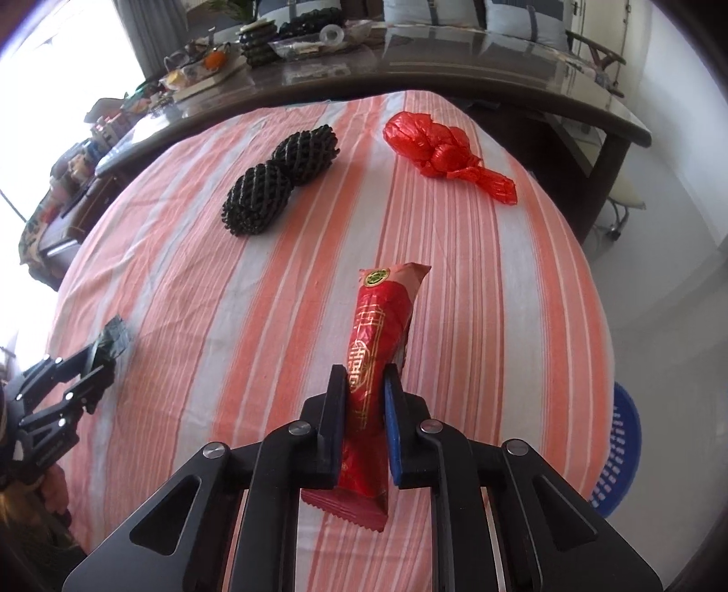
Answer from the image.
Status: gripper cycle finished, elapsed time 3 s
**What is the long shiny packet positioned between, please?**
The two gripper jaws

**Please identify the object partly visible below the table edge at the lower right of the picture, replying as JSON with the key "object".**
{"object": "basket with holes"}

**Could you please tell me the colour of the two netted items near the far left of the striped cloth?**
Black

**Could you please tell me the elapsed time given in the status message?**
The elapsed time given is 3 s.

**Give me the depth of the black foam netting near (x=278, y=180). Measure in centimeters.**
Approx. 20.2 cm

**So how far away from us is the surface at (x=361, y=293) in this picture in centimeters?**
Approx. 12.5 cm

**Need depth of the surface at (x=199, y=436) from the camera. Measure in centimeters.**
Approx. 14.4 cm

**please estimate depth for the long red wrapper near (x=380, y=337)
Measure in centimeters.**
Approx. 11.3 cm

